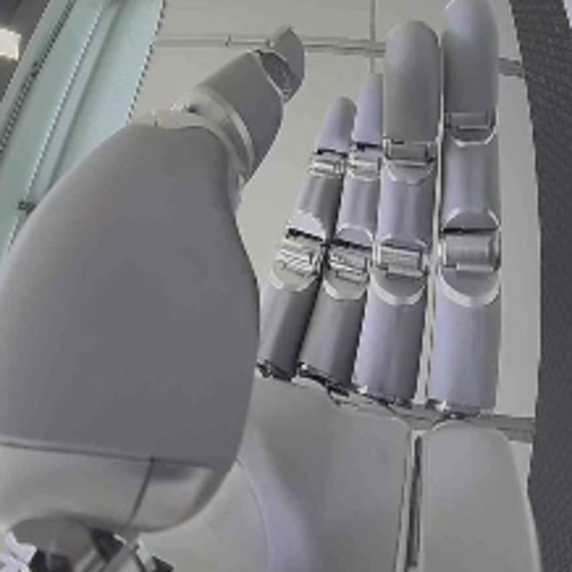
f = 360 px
Given point 82,106 and point 510,392, the farther one from the lens is point 82,106.
Given point 510,347 and point 32,148, the farther one from the lens is point 32,148.
Given point 339,6 and point 520,213, the farther one from the lens is point 339,6.
The camera is separated from point 51,148 by 149.4 centimetres.
